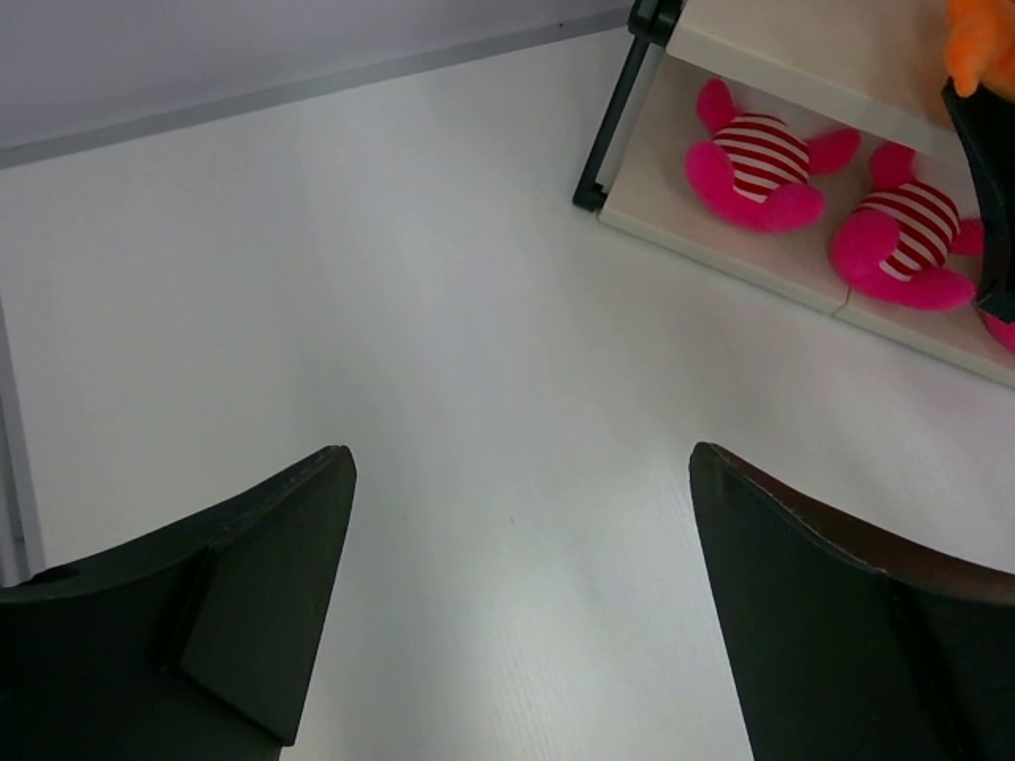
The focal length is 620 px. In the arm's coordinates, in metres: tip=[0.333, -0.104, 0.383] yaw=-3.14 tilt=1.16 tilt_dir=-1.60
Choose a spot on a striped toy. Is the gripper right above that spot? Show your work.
Striped toy: at (749, 173)
Going straight down, the gripper lands at: (491, 535)
Gap right in the picture ≈ 0.202 m
Gap up in the picture ≈ 0.278 m
Picture right, in the arm's axes = (cos(yaw), sin(yaw)) = (cos(-3.14), sin(-3.14)) = (-1.000, -0.002)
Picture up, in the arm's axes = (-sin(yaw), cos(yaw)) = (0.002, -1.000)
Move = gap right × picture right + gap up × picture up = 0.202 × (-1.000, -0.002) + 0.278 × (0.002, -1.000) = (-0.201, -0.278) m
Target = tip + move = (0.333, -0.104) + (-0.201, -0.278) = (0.132, -0.382) m
Distance to move = √((-0.201)² + (-0.278)²) = 0.343 m
Lined up (within 0.02 m)? 0.343 ≥ 0.02, so no
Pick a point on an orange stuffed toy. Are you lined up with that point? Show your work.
Orange stuffed toy: at (992, 54)
Going straight down, the gripper lands at: (491, 535)
Gap right in the picture ≈ 0.223 m
Gap up in the picture ≈ 0.201 m
Picture right, in the arm's axes = (cos(yaw), sin(yaw)) = (cos(-3.14), sin(-3.14)) = (-1.000, -0.002)
Picture up, in the arm's axes = (-sin(yaw), cos(yaw)) = (0.002, -1.000)
Move = gap right × picture right + gap up × picture up = 0.223 × (-1.000, -0.002) + 0.201 × (0.002, -1.000) = (-0.223, -0.201) m
Target = tip + move = (0.333, -0.104) + (-0.223, -0.201) = (0.110, -0.305) m
Distance to move = √((-0.223)² + (-0.201)²) = 0.300 m
Lined up (within 0.02 m)? 0.300 ≥ 0.02, so no
